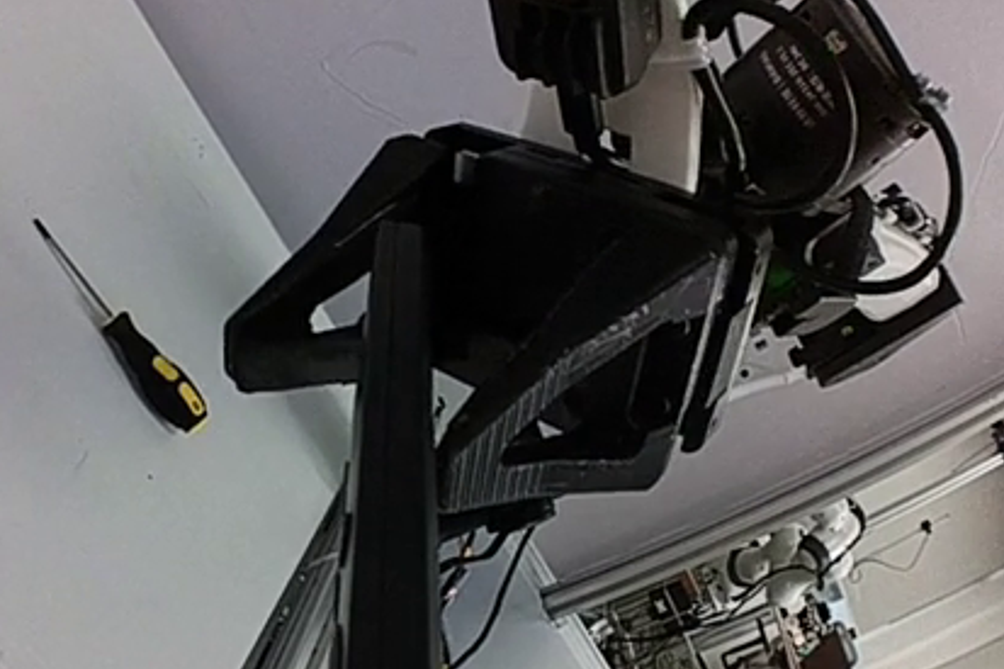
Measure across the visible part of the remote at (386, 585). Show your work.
Real size ≈ 1.1 cm
Edges: (342, 584), (439, 587)
Apparent size = √((439 − 342)² + (587 − 584)²) = 97 px
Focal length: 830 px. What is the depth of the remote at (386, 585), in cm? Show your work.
Distance = focal length × real size / apparent size = 830 × 1.1 / 97 = 9.4 cm
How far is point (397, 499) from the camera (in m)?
0.102
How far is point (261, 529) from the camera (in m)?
0.526
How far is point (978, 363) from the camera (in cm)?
69.9
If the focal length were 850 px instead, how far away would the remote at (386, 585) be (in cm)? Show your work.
Distance = focal length × real size / apparent size = 850 × 1.1 / 97 = 9.6 cm
